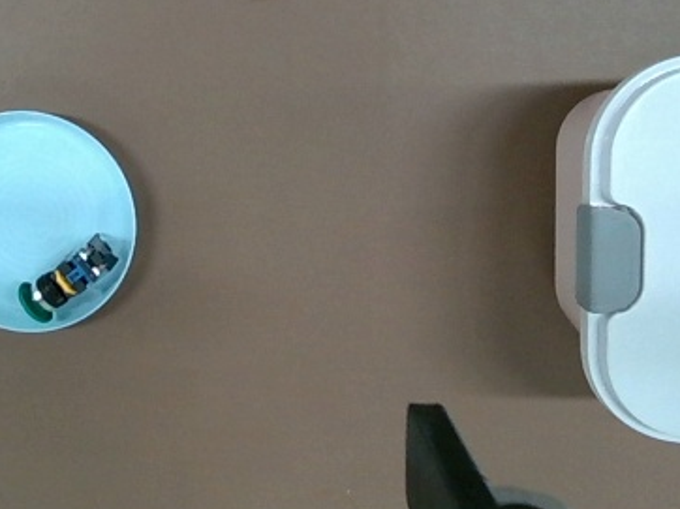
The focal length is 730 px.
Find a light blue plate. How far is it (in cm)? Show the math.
Location: (21, 186)
Endpoints: (27, 111), (27, 331)
Size in the image = 331 − 111 = 220 px
Real size ≈ 18.3 cm
Distance = focal length × real size / size in the image = 730 × 18.3 / 220 = 60.7 cm
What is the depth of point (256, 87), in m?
0.591
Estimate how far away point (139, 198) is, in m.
0.607
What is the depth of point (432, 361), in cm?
60.1
